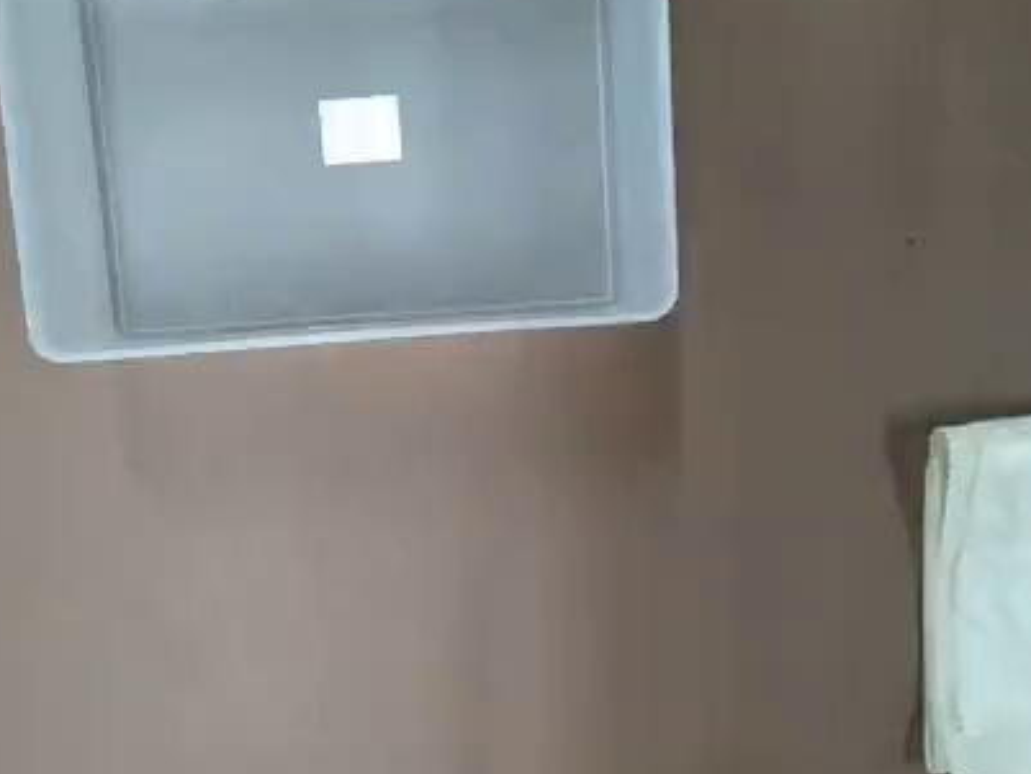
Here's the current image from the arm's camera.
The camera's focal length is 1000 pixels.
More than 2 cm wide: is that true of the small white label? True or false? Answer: True.
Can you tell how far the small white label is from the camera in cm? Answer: It's roughly 57.6 cm from the lens.
